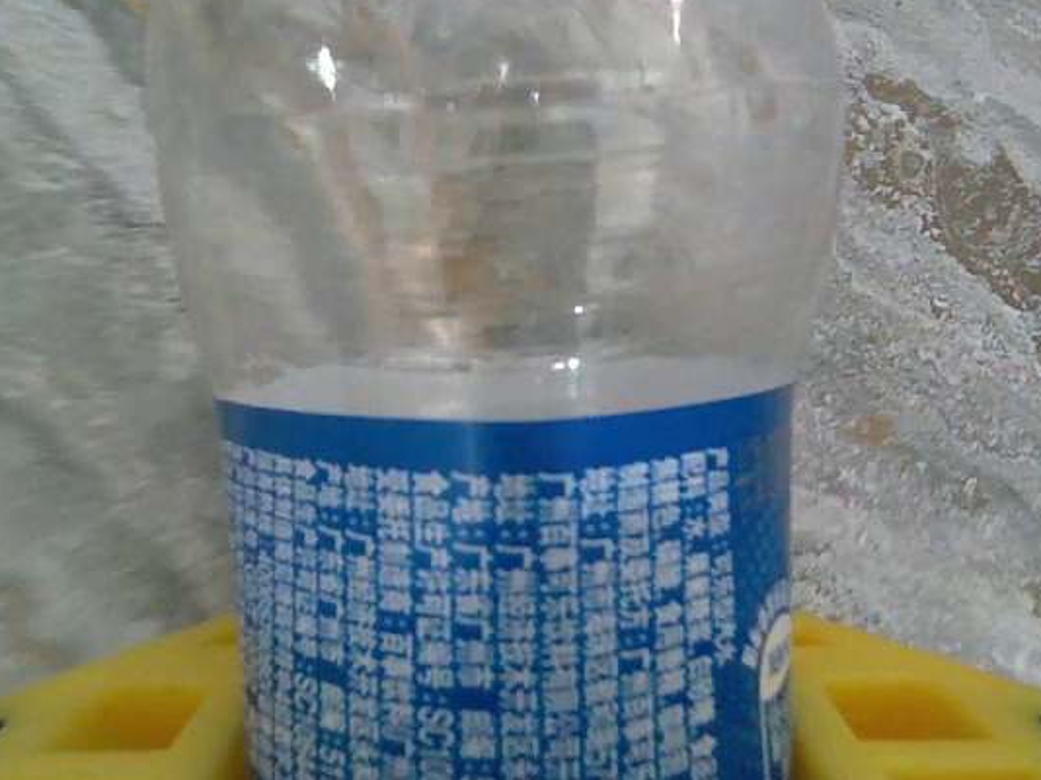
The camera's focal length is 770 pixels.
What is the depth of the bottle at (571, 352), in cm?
12.7
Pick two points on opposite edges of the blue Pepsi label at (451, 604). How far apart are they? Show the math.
True span ≈ 4.5 cm
Endpoints: (240, 604), (788, 604)
Span in the image = 788 − 240 = 548 px
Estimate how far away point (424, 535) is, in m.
0.053
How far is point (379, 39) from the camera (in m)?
0.118
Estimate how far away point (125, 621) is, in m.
0.102
